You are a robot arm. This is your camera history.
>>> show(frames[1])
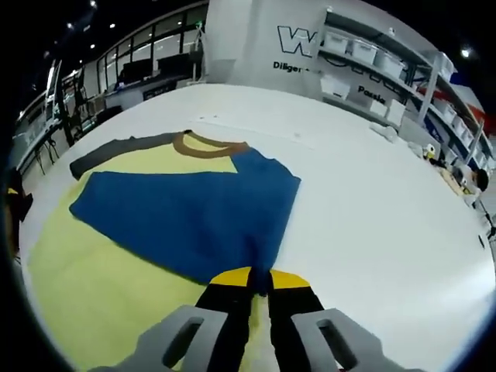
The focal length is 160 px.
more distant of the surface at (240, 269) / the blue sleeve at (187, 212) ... The blue sleeve at (187, 212).
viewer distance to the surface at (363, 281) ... 4.7 in.
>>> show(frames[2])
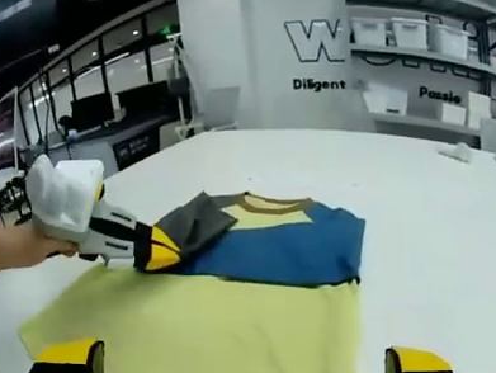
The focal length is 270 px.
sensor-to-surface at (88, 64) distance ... 146.6 in.
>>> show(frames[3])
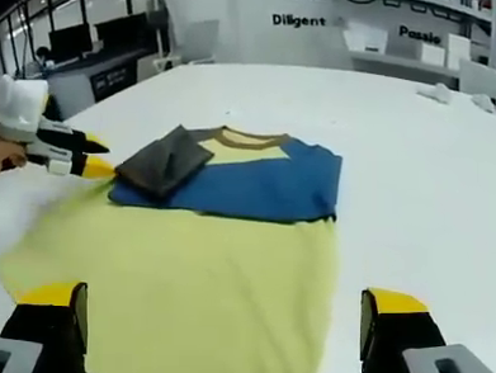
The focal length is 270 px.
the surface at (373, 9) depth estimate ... 76.7 in.
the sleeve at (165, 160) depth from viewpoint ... 14.6 in.
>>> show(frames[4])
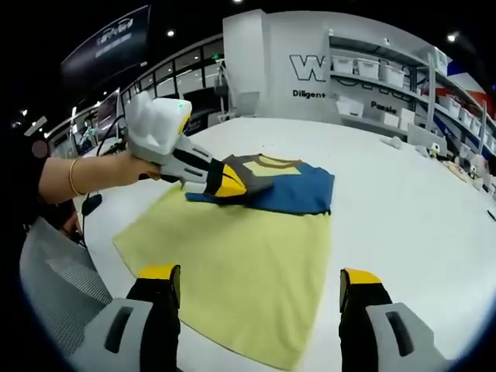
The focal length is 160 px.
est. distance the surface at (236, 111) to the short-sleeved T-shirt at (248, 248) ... 97.8 in.
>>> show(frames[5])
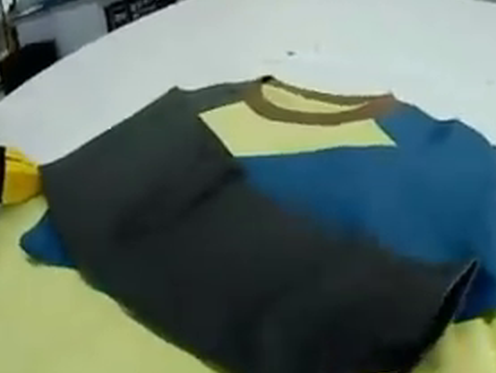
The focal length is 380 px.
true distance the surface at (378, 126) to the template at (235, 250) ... 5.8 in.
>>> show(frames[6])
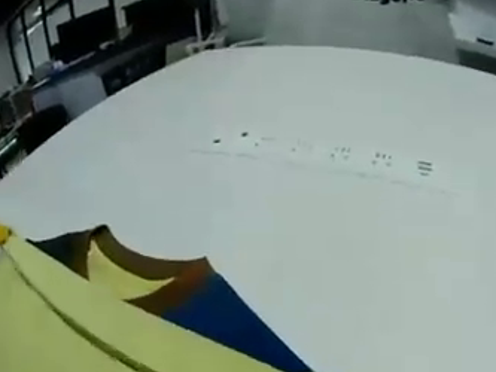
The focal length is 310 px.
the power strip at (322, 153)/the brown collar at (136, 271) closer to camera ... The brown collar.
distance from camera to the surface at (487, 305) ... 5.5 in.
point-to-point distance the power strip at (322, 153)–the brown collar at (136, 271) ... 8.1 in.
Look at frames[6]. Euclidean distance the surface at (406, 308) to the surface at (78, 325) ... 8.3 in.
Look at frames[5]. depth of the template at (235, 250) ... 7.4 in.
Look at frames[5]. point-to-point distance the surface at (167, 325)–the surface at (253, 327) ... 1.7 in.
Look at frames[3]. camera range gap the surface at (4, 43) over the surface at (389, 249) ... 126.4 in.
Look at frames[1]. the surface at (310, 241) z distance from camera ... 6.0 in.
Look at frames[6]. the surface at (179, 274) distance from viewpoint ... 8.1 in.
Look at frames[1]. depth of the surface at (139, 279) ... 4.0 in.
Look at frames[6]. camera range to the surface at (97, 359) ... 6.1 in.
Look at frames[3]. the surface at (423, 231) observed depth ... 10.6 in.
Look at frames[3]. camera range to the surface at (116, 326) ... 7.4 in.
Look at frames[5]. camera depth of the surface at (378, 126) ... 10.4 in.
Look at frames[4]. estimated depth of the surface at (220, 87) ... 85.8 in.
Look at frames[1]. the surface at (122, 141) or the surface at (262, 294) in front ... The surface at (262, 294).
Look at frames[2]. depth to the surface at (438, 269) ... 10.4 in.
